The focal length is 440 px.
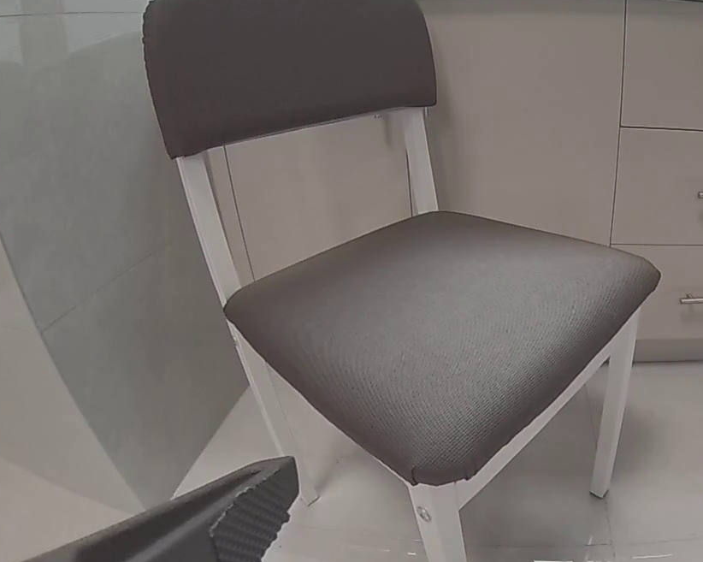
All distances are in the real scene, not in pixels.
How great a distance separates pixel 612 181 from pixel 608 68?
19.9 centimetres

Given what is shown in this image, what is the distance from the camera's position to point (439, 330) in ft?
1.242

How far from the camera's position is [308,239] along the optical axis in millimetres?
929

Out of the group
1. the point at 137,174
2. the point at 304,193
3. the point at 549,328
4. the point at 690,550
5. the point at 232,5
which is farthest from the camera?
the point at 304,193

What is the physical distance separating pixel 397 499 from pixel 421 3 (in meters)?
0.835

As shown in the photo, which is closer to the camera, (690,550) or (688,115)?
(690,550)

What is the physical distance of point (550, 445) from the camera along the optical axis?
0.748 m

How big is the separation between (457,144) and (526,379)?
20.97 inches

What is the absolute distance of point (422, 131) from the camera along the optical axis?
663 mm

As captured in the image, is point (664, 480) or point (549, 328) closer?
point (549, 328)

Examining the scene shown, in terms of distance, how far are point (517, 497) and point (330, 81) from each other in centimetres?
70.0

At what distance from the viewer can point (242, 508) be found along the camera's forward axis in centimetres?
8.5

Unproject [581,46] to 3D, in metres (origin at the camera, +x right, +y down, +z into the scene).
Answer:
(0.350, -0.381, 0.581)

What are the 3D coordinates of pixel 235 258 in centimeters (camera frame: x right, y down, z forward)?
(-25.9, -4.7, 101.1)

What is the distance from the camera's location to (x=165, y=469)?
80.3 centimetres

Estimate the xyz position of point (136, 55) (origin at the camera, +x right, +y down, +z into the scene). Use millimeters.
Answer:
(-378, -359, 685)

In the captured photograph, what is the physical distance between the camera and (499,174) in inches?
28.89

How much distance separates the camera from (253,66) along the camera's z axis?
1.552 ft

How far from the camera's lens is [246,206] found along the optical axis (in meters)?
0.938

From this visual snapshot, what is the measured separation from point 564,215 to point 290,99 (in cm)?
51.3

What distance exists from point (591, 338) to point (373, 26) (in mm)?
476

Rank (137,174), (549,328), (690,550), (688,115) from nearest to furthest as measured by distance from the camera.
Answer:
(549,328) < (690,550) < (688,115) < (137,174)

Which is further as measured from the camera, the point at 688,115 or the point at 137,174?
the point at 137,174
